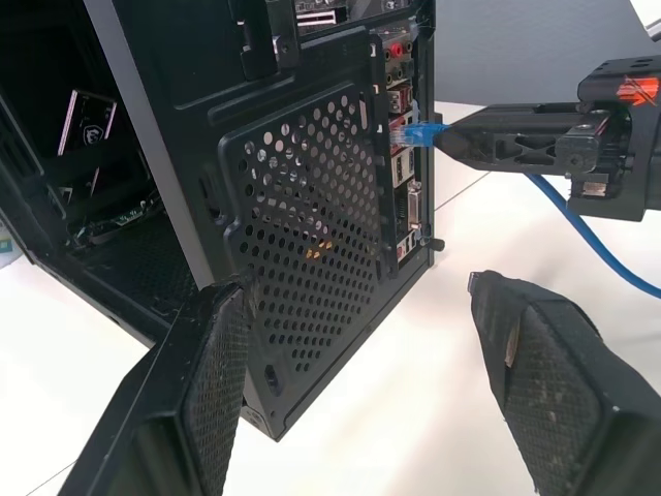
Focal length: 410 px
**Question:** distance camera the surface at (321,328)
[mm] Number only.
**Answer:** 227

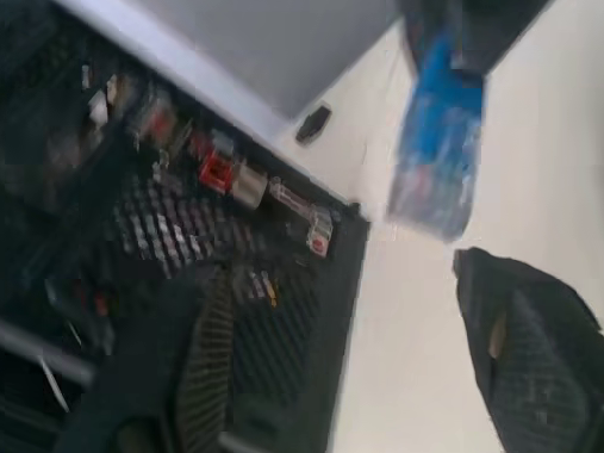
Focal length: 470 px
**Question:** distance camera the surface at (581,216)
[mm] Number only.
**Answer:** 192

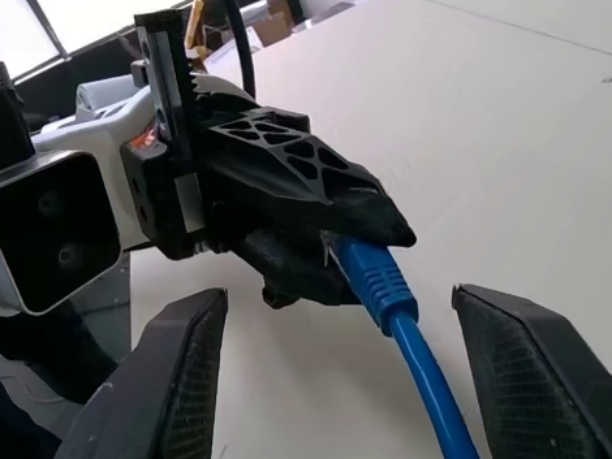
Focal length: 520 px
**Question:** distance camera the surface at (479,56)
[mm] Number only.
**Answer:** 435

